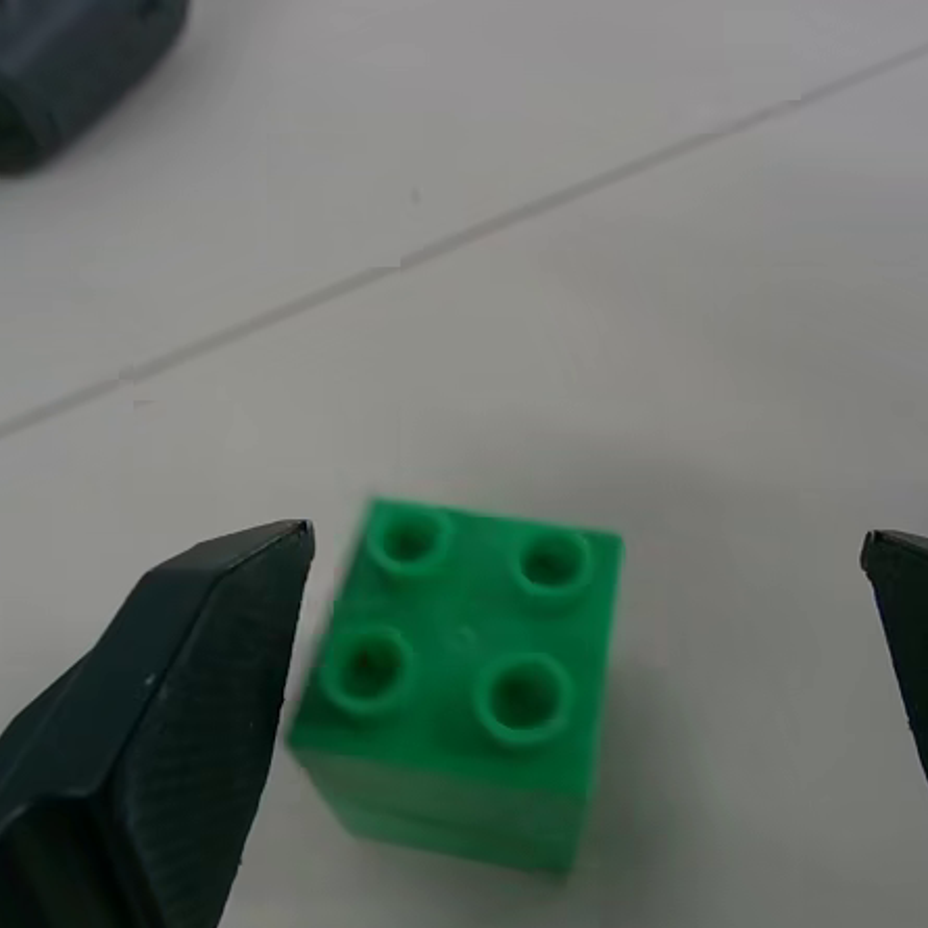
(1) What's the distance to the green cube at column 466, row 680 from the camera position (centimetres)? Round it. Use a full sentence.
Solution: The camera sees the green cube at column 466, row 680 at a depth of 9 cm.
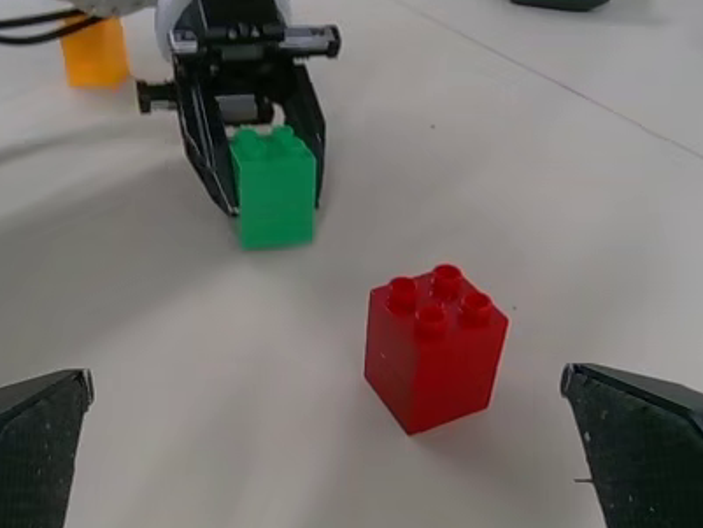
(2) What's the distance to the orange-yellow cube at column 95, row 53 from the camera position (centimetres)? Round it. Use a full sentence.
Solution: The camera sees the orange-yellow cube at column 95, row 53 at a depth of 43 cm.
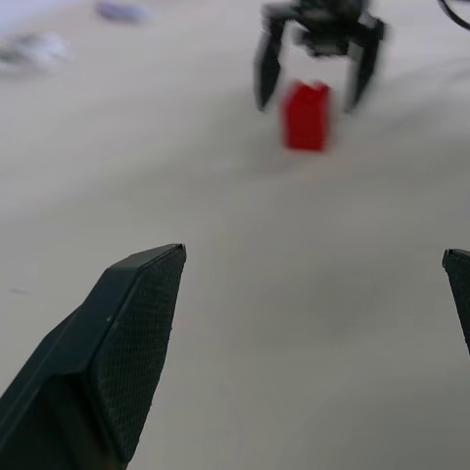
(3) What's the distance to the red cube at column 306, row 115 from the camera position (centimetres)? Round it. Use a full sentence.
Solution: The camera sees the red cube at column 306, row 115 at a depth of 27 cm.
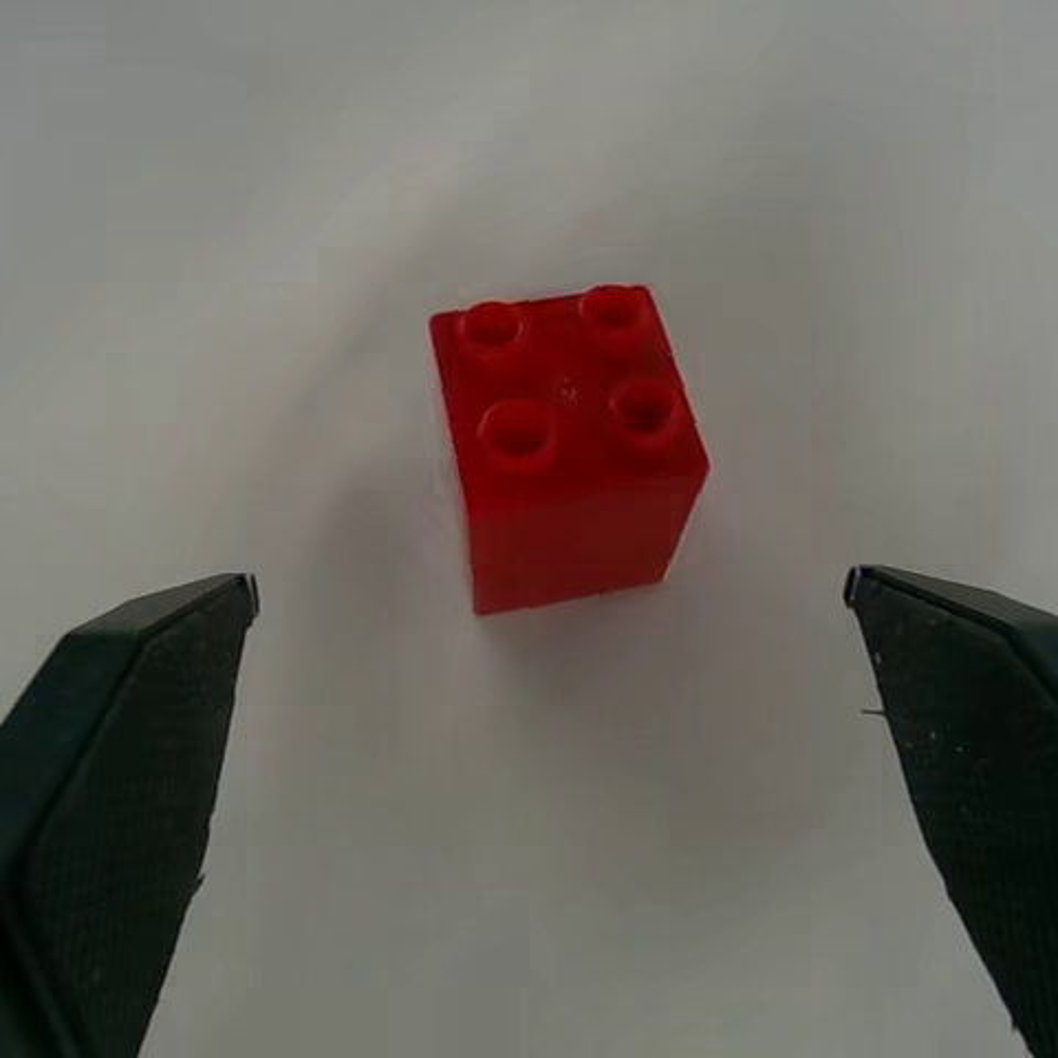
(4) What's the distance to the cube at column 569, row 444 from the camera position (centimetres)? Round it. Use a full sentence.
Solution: The camera sees the cube at column 569, row 444 at a depth of 11 cm.
